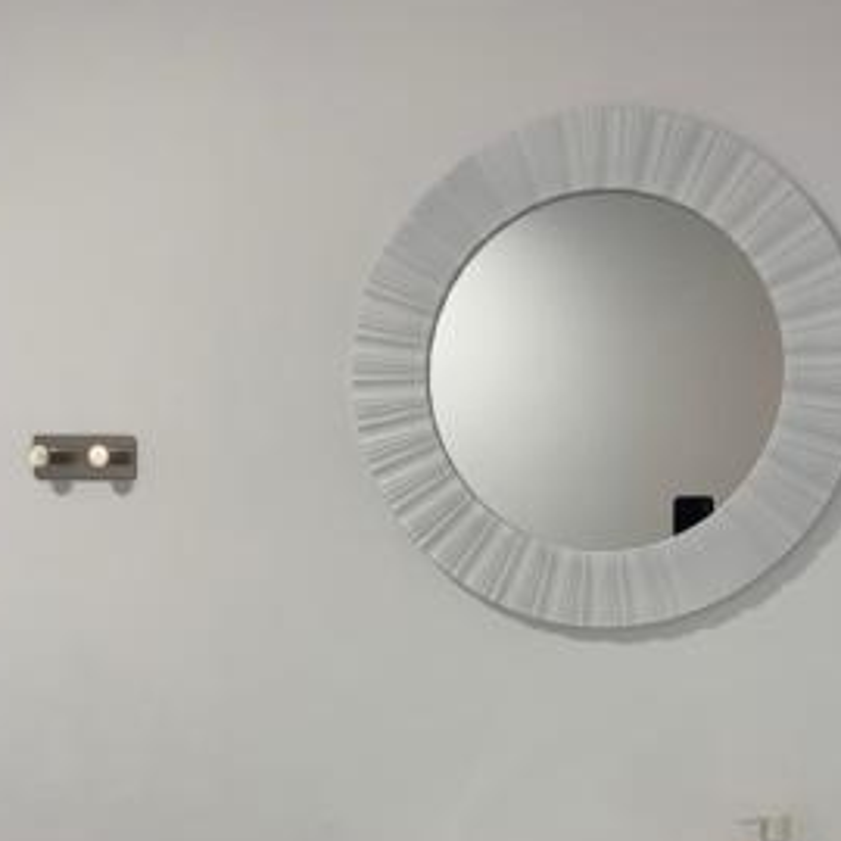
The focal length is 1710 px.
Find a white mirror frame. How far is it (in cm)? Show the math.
Pixel: (783, 456)
Opposite edges: (471, 587), (752, 151)
Apparent span = sqrt((752 - 471)^2 + (587 - 151)^2) = 519 px
Physical span: about 50.3 cm
Distance = focal length * physical span / apparent span = 1710 * 50.3 / 519 = 165.7 cm
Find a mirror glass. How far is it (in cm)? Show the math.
Pixel: (605, 369)
Opposite edges: (512, 524), (699, 216)
Apparent span = sqrt((699 - 512)^2 + (524 - 216)^2) = 360 px
Physical span: about 35.2 cm
Distance = focal length * physical span / apparent span = 1710 * 35.2 / 360 = 167.2 cm
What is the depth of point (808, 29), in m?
1.664
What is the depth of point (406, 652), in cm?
171.0
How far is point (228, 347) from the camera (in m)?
1.733
